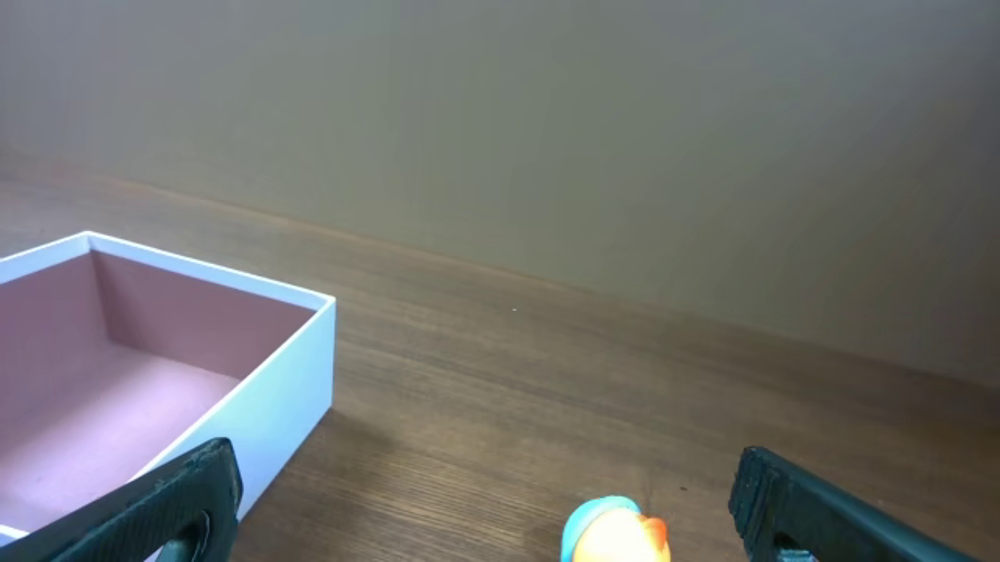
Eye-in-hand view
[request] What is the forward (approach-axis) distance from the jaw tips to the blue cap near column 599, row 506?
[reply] 12.7 cm
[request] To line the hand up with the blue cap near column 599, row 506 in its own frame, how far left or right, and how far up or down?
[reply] right: 5.6 cm, down: 15.5 cm
